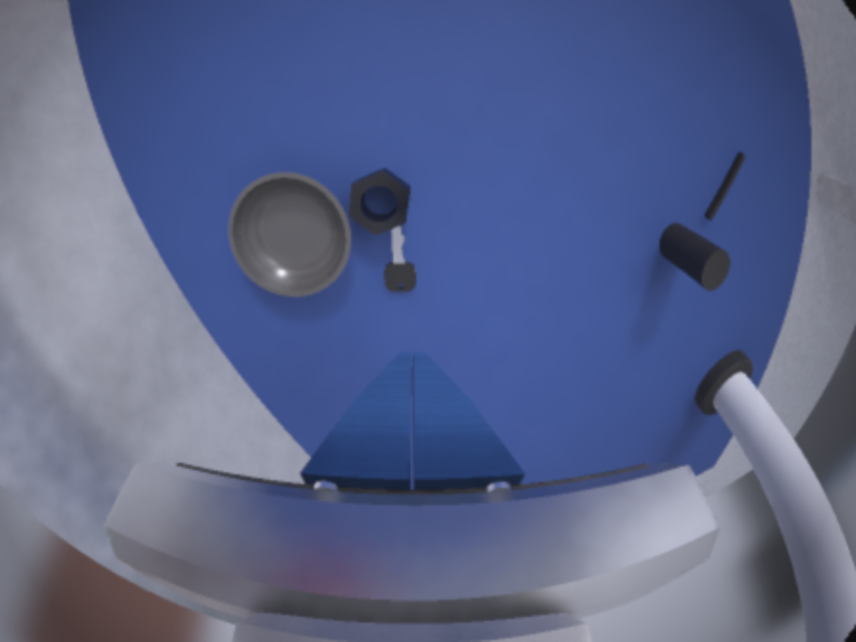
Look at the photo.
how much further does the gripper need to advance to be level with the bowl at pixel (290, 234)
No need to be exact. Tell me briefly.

Roughly 10 cm.

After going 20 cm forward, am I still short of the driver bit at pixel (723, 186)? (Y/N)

N

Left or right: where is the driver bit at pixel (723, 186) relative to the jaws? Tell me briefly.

Right!

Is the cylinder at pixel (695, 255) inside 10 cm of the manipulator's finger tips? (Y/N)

N

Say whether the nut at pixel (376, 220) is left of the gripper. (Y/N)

Y

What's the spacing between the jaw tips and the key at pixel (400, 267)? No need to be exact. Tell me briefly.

The fingertips are 10 cm from the key at pixel (400, 267).

